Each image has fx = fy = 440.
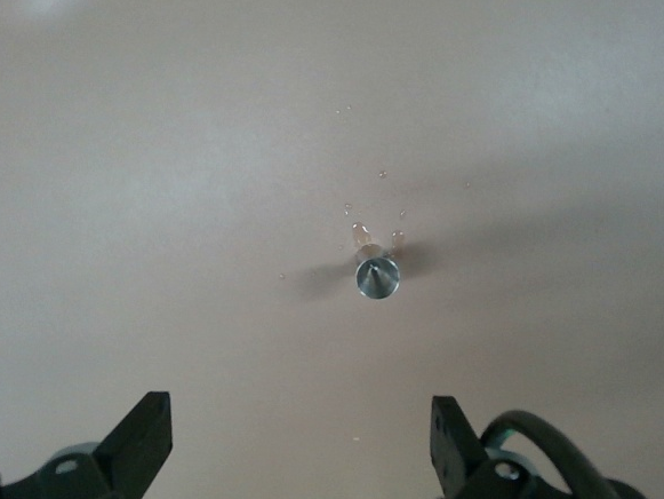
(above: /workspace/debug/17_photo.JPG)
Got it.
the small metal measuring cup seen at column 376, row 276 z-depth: 19 in.
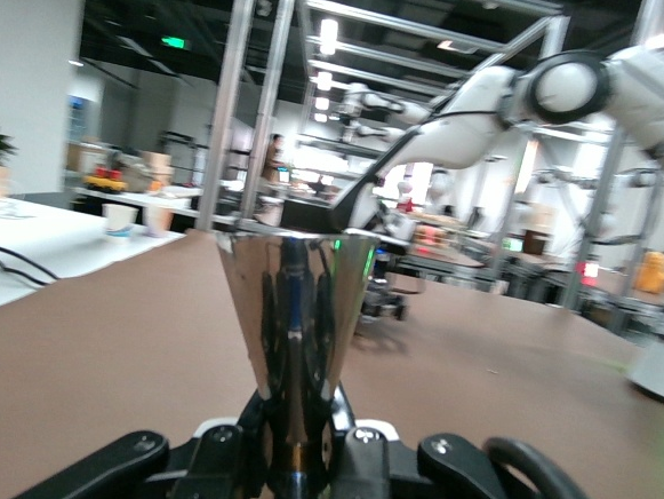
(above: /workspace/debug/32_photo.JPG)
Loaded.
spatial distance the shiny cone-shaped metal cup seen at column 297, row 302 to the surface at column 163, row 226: 48 in.
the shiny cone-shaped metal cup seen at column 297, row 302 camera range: 4 in.
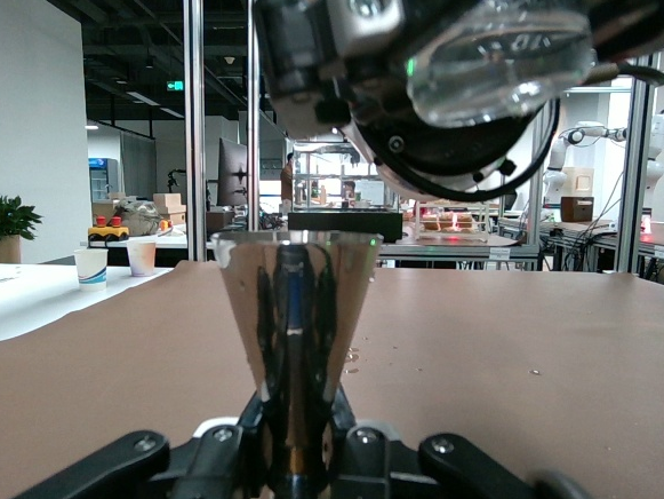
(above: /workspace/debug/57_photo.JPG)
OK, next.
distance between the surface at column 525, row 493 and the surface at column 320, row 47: 7 in.
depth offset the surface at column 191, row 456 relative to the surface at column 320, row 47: -3 in.
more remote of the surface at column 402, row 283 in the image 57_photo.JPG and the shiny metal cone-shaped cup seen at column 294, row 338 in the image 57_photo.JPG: The surface at column 402, row 283 in the image 57_photo.JPG.
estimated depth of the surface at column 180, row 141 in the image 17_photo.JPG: 23 in.
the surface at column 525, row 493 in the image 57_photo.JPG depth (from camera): 4 in.
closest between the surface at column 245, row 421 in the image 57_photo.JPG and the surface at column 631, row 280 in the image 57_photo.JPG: The surface at column 245, row 421 in the image 57_photo.JPG.
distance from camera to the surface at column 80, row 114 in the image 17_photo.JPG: 23 in.
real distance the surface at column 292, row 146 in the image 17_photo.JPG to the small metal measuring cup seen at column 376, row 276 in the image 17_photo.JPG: 8 in.
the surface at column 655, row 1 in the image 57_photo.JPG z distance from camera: 6 in.
